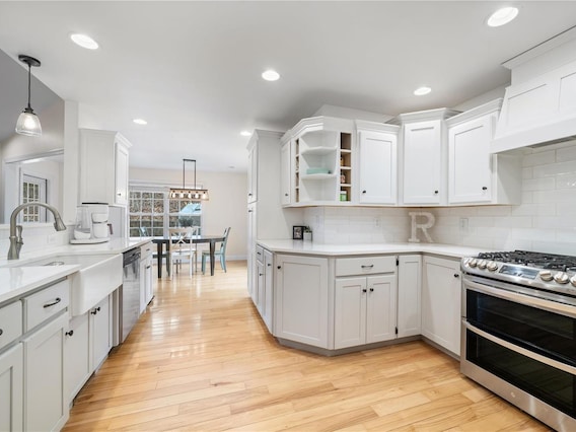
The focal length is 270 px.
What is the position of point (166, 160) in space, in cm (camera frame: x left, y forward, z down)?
(268, 612, -123)

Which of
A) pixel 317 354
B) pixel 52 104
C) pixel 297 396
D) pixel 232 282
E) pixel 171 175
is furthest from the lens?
pixel 171 175

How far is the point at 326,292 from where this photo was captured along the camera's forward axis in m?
2.31

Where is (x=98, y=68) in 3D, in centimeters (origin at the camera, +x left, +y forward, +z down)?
(159, 235, -124)

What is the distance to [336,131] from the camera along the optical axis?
272 cm

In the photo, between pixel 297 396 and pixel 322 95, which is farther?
pixel 322 95

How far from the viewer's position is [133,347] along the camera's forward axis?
2.56 meters

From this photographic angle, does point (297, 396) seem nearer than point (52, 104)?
Yes

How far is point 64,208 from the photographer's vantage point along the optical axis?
9.57ft

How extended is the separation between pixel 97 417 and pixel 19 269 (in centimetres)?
98

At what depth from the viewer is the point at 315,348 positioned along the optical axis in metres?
2.41

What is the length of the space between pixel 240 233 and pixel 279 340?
5.28m

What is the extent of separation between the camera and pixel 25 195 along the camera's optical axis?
226 centimetres

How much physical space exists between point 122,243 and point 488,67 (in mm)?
3796

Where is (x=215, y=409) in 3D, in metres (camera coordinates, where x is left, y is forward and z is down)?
(0.46, 1.73, 1.23)

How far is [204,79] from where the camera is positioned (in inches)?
98.3

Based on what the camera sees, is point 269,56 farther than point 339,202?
No

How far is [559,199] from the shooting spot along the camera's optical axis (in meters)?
1.97

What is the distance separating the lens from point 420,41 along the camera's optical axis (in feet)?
6.12

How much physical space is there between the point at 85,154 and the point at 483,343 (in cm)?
412

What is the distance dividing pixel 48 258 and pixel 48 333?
1088 mm

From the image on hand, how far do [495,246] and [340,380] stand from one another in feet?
6.14

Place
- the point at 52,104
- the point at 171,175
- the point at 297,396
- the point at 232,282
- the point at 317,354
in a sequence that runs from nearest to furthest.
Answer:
the point at 297,396 → the point at 317,354 → the point at 52,104 → the point at 232,282 → the point at 171,175
